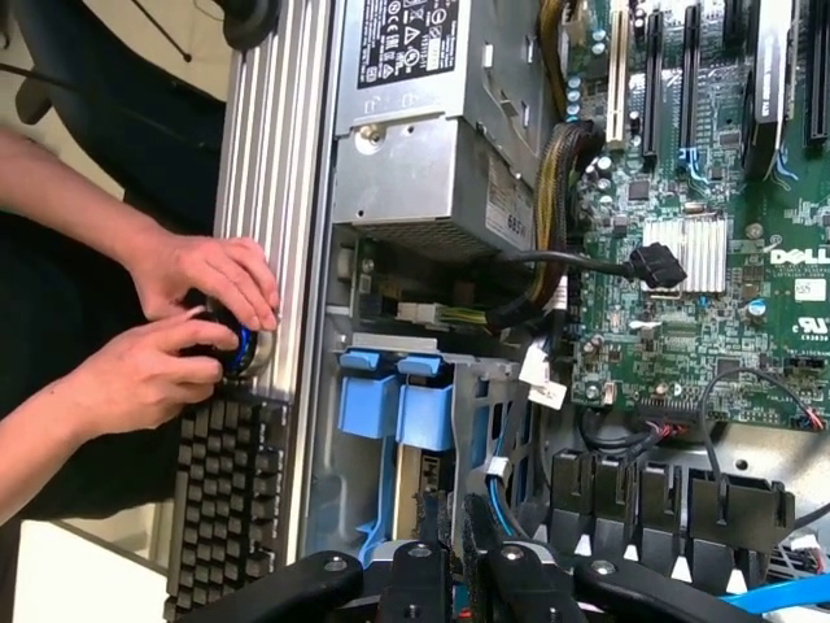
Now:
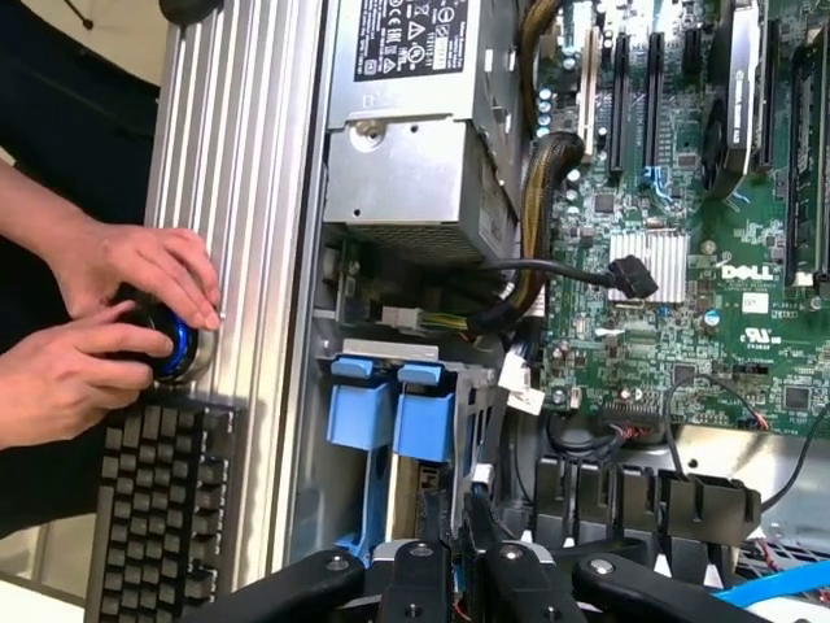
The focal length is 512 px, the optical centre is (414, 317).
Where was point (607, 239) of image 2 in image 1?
[641, 227]
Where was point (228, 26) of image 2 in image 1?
[282, 47]
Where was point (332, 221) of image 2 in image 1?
[340, 222]
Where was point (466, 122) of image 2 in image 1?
[457, 119]
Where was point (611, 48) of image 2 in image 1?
[643, 27]
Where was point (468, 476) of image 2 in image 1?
[481, 469]
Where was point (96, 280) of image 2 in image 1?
[168, 285]
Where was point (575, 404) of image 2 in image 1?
[609, 399]
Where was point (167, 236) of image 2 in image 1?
[231, 246]
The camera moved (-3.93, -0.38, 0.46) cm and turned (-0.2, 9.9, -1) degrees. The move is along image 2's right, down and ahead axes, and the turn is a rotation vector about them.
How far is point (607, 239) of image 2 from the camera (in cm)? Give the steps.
Match in image 1: (641, 227)
Lens distortion: small
Corrected for the turn = (641, 227) rotated by (0.2, -9.9, 1) degrees = (543, 233)
Parallax in x = 543 - 607 = -64 px
Pixels from centre = 543 - 414 = 129 px
Depth = (focal length · move right - pixels from centre · move ahead) / parallax = (512 · (-3.93) - 129 · 0.46) / (-64) = (-2012.16 - 59.34) / (-64) = -2071.5 / (-64) = 32.4 cm
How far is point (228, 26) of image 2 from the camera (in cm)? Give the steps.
Match in image 1: (282, 47)
Lens distortion: small
Corrected for the turn = (282, 47) rotated by (0.2, -9.9, 1) degrees = (187, 25)
Parallax in x = 187 - 228 = -41 px
Pixels from centre = 187 - 414 = -227 px
Depth = (focal length · move right - pixels from centre · move ahead) / parallax = (512 · (-3.93) - (-227) · 0.46) / (-41) = (-2012.16 - (-104.42)) / (-41) = -1907.74 / (-41) = 46.5 cm
